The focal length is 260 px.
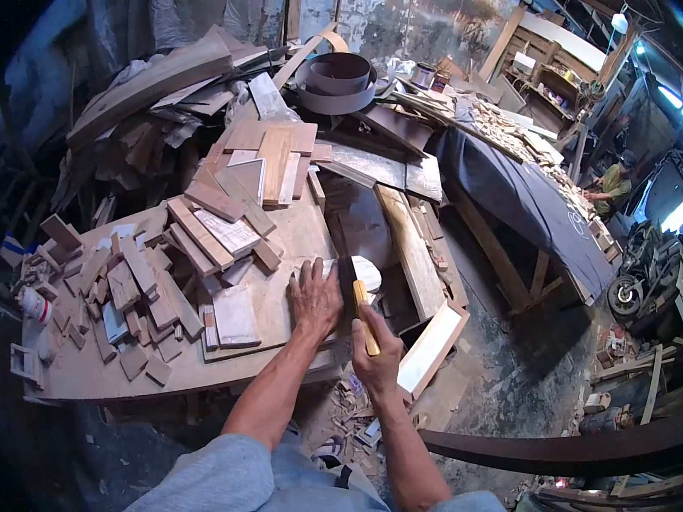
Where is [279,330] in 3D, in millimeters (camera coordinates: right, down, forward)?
(-122, 145, 489)

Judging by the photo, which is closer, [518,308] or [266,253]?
[266,253]

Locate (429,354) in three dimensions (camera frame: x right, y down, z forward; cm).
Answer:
(39.7, 44.6, 108.5)

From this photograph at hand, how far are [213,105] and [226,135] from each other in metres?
0.202

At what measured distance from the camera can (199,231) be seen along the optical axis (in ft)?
1.584

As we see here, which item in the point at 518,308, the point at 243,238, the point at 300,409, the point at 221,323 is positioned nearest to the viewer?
the point at 221,323

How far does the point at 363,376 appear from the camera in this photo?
354 mm

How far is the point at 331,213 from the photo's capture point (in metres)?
1.359

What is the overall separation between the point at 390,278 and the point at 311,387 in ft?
2.514

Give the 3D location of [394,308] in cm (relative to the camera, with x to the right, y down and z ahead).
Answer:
(32.0, 31.9, 154.5)

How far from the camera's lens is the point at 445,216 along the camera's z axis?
1841 millimetres

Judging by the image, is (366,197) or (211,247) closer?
(211,247)

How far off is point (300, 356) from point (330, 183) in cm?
120.7

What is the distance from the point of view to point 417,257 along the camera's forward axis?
1.450 m

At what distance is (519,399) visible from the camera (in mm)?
1293

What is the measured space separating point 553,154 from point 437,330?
2.465m

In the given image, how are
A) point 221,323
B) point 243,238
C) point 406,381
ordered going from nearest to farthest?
point 221,323
point 243,238
point 406,381

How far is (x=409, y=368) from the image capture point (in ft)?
3.457

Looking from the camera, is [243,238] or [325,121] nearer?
[243,238]

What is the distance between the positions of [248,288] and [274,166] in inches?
14.32

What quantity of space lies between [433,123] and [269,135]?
147.8cm

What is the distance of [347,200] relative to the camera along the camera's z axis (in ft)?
4.437

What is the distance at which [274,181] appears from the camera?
675 mm
